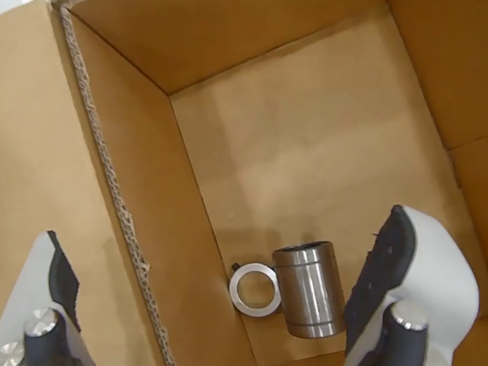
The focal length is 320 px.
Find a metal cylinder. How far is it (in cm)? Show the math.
Location: (309, 292)
Opposite edges: (301, 244), (320, 337)
Size in pixels = sqrt((320 - 301)^2 + (337 - 244)^2) = 95 px
Physical size ≈ 7.3 cm
Depth = focal length * physical size / size in pixels = 320 * 7.3 / 95 = 24.6 cm
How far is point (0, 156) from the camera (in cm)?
17.0
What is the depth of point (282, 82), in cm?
29.2
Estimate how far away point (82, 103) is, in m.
0.175
